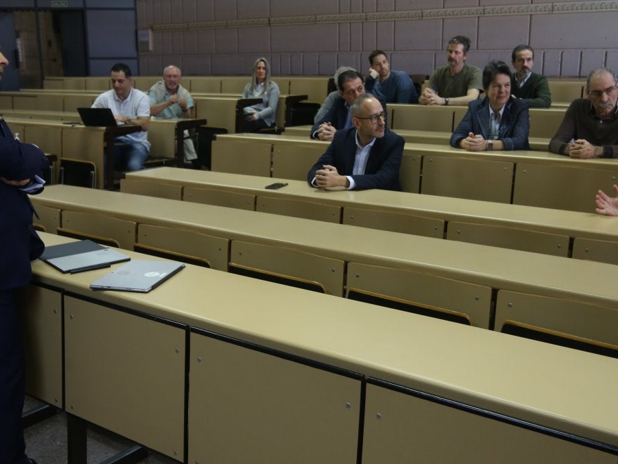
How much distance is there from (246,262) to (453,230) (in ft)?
3.19

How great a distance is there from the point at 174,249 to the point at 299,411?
4.08 ft

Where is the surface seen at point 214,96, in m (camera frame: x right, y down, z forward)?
(-1.19, -1.71, 7.92)

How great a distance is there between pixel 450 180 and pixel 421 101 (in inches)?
78.1

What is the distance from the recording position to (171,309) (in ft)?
5.47

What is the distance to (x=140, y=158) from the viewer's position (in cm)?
549

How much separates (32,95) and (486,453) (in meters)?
9.79

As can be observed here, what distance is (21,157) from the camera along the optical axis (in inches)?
71.6

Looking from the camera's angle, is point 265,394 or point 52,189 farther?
point 52,189

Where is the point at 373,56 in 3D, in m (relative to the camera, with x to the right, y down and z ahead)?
(0.62, -1.67, 5.98)

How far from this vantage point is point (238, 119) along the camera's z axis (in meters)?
6.56

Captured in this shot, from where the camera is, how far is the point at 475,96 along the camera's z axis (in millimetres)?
5531

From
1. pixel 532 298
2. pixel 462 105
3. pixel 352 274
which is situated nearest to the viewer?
pixel 532 298

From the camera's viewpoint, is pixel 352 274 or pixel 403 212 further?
pixel 403 212

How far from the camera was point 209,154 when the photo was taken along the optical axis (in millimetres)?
6504

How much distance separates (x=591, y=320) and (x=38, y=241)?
5.57 feet

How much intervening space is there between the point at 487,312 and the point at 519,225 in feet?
2.79

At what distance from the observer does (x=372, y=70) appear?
5970 millimetres

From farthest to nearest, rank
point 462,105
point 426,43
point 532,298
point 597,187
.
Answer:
1. point 426,43
2. point 462,105
3. point 597,187
4. point 532,298

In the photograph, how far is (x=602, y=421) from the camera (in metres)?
1.11

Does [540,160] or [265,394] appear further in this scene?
[540,160]

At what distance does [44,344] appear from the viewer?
2.02 metres

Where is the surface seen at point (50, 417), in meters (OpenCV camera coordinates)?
(-1.07, 0.77, 2.61)
